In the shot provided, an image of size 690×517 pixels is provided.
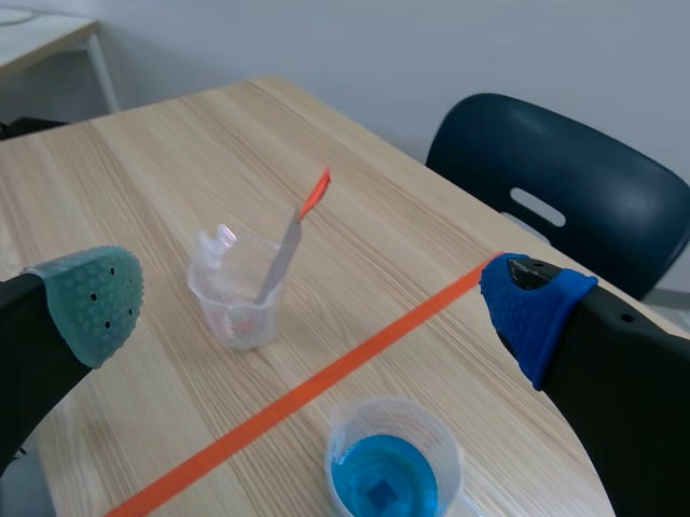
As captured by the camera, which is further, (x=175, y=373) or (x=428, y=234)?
(x=428, y=234)

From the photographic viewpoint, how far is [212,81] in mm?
1212

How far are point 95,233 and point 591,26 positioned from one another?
972 millimetres

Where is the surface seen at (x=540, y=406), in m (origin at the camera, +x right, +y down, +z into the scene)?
(0.186, 0.148, 0.411)

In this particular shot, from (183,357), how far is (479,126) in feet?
2.035

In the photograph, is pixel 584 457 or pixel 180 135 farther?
pixel 180 135

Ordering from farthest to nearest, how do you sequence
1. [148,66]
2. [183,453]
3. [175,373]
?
[148,66], [175,373], [183,453]

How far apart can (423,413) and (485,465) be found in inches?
4.32

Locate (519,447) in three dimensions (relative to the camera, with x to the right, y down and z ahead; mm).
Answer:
(153, 175, 383)

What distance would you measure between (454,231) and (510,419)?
0.877 ft

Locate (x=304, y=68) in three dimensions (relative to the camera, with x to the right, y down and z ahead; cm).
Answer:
(-13.0, -51.8, 115.6)

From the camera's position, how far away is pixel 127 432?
0.374 meters

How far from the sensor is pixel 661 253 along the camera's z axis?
0.584 meters

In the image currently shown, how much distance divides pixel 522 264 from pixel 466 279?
0.438 m

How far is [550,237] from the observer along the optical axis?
0.724 m

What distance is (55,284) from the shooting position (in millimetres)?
81

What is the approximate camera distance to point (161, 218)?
57.6 cm

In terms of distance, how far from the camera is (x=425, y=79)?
1.092 metres

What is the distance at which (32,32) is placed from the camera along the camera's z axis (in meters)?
1.084

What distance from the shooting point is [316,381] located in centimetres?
41.8

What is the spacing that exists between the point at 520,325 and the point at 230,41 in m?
1.240

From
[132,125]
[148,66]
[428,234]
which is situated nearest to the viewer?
[428,234]

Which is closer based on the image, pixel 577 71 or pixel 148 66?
pixel 577 71
